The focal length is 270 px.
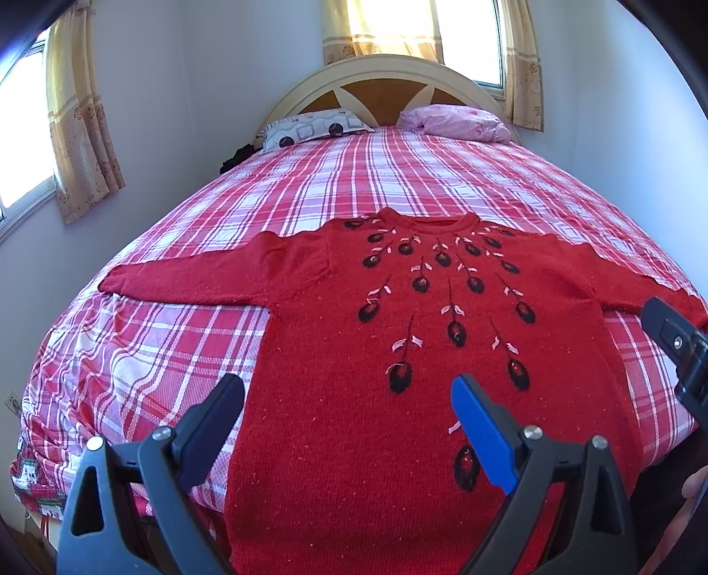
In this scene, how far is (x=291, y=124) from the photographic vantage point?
1201mm

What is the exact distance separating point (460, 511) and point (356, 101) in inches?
76.47

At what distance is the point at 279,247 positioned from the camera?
374mm

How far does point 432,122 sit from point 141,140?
65.01 inches

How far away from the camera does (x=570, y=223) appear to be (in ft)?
1.320

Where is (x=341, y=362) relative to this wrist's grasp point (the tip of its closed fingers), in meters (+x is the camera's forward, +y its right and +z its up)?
(0.090, -0.004, -0.014)

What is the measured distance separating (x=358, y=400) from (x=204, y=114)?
7.490 ft

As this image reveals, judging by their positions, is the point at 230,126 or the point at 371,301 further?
the point at 230,126

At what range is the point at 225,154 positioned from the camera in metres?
1.706

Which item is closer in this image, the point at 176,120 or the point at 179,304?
the point at 179,304

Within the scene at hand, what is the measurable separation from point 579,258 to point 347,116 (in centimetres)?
137.9

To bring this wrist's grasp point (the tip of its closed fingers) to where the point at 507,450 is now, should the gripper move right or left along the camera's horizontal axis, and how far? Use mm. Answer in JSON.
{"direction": "right", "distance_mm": 48}

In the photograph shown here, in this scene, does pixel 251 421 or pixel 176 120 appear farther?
pixel 176 120

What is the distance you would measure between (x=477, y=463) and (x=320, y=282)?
0.789 ft

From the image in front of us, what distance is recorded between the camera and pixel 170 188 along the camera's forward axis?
4.550ft

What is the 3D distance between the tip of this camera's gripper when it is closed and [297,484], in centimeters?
9.2

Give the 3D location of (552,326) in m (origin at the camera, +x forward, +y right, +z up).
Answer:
(0.209, 0.201, -0.024)

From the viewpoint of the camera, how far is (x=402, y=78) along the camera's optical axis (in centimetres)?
126.5

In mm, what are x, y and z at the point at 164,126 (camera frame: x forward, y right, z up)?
(1192, -1193, 1153)

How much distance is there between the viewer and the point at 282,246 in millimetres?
378

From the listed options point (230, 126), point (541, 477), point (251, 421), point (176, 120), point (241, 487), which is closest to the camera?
point (541, 477)

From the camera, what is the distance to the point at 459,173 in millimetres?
627

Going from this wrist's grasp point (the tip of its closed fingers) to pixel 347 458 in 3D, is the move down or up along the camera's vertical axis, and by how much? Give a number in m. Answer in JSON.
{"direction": "down", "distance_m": 0.069}

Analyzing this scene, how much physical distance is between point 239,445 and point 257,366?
2.92 inches

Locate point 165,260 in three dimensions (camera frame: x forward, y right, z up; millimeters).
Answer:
(413, -332, 76)

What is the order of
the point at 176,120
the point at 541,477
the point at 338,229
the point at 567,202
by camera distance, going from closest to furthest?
the point at 541,477, the point at 338,229, the point at 567,202, the point at 176,120

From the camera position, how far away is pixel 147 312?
1.025 feet
